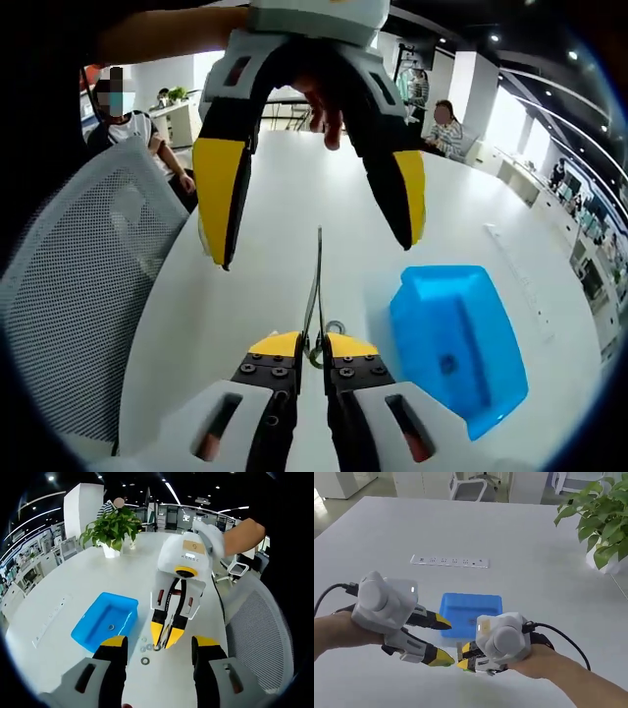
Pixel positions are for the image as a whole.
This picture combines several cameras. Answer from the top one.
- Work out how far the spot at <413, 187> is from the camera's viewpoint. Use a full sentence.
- The spot at <413, 187> lies at roughly 3.6 inches from the camera.
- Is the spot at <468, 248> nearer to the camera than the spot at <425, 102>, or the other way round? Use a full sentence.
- Comparing how far the spot at <425, 102> and the spot at <468, 248> are from the camera, the nearer is the spot at <468, 248>.
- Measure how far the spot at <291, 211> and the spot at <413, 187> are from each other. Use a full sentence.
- The segment joining the spot at <291, 211> and the spot at <413, 187> has a length of 8.9 inches.
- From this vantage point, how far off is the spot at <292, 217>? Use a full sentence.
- In camera coordinates, the spot at <292, 217> has a depth of 11.5 inches.
